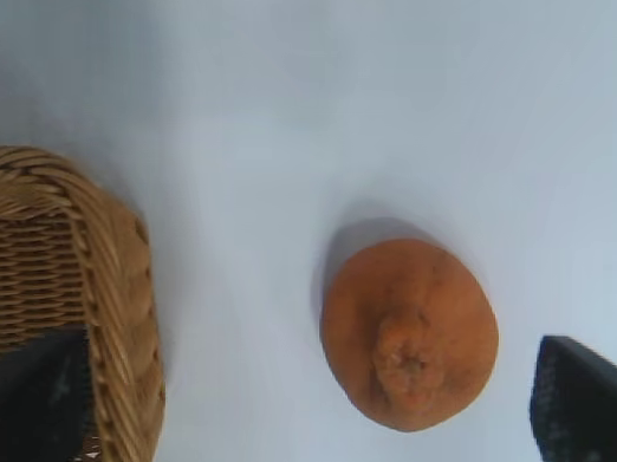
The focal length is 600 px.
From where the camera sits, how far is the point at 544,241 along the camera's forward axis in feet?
0.985

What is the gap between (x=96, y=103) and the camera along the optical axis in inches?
12.86

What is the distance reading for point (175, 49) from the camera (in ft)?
1.041

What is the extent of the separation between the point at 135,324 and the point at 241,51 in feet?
0.481

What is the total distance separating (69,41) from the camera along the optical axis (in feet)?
1.067

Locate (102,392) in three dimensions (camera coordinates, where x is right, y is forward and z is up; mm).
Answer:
(-80, 239, -63)

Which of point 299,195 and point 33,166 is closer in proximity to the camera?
point 33,166

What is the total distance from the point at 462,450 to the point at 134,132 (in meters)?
0.240

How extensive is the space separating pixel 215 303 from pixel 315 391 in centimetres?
7.1

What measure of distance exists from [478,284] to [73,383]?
0.726ft

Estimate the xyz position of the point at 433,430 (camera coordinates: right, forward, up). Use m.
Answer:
(0.065, 0.318, -0.104)

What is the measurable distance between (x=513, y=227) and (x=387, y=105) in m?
0.088

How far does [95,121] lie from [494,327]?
0.766 feet

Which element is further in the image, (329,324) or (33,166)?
(329,324)

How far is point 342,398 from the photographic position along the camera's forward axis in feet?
1.060

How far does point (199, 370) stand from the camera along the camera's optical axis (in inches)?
13.15

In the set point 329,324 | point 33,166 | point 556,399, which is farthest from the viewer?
point 329,324

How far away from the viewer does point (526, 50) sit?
0.959 ft

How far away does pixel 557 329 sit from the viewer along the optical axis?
0.304 m

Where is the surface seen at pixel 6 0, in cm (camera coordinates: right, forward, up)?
(-16.3, 32.8, 12.4)

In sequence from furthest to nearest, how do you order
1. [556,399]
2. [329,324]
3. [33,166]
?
1. [329,324]
2. [33,166]
3. [556,399]

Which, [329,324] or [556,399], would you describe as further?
[329,324]

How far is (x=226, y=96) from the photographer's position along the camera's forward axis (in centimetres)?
31.6
